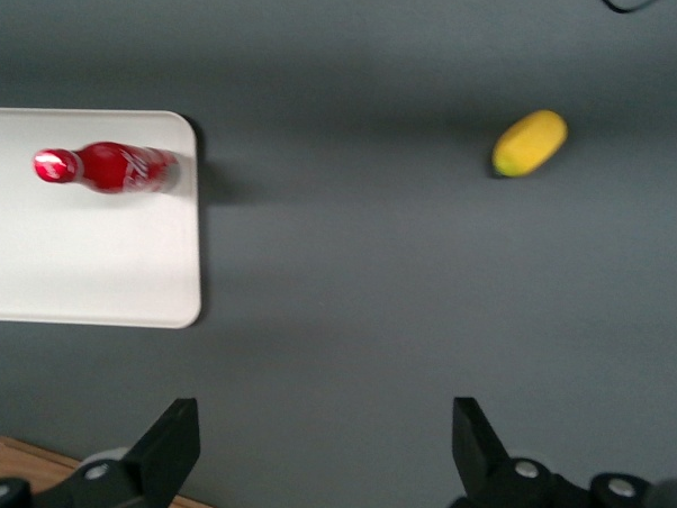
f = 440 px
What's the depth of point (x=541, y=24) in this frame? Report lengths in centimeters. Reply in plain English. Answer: In this image, the depth of point (x=541, y=24) is roughly 48.0 cm.
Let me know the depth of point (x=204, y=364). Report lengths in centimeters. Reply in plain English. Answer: Point (x=204, y=364) lies at roughly 57.0 cm from the camera.
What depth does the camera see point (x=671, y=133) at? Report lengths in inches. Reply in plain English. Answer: The z-distance from the camera to point (x=671, y=133) is 19.2 in.
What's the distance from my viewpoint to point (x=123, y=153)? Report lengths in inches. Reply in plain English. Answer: Measured from the camera, point (x=123, y=153) is 16.6 in away.
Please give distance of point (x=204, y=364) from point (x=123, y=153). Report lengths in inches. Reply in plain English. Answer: The real-world distance between point (x=204, y=364) and point (x=123, y=153) is approximately 11.3 in.
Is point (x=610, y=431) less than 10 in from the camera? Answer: no
